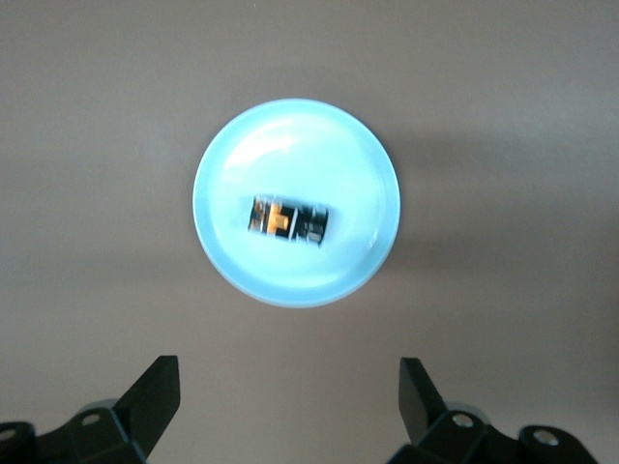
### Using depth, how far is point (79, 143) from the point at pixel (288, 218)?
around 8.4 inches

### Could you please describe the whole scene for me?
A round, light blue dish sits on a plain greyish surface, with a small object in black, orange and clear material resting in it. Two black gripper fingers reach in from the bottom corners of the view.

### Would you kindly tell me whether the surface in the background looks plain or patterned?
Plain, with soft shadows

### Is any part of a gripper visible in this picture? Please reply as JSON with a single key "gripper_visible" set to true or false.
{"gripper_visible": true}

